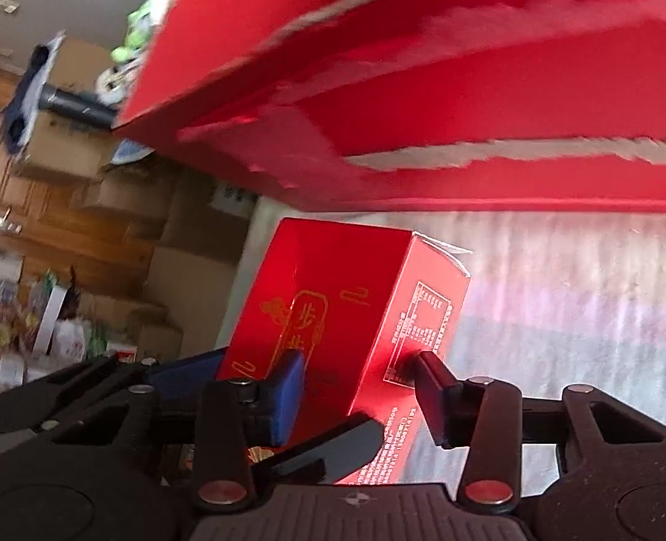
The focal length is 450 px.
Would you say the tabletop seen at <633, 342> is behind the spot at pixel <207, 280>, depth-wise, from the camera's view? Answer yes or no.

No

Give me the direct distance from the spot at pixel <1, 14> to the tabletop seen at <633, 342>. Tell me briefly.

Best guess: 196.5 centimeters.

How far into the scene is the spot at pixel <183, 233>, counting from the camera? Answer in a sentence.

It's roughly 125.8 centimeters from the lens.

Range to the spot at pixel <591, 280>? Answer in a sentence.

The camera is 15.3 centimeters from the spot at pixel <591, 280>.

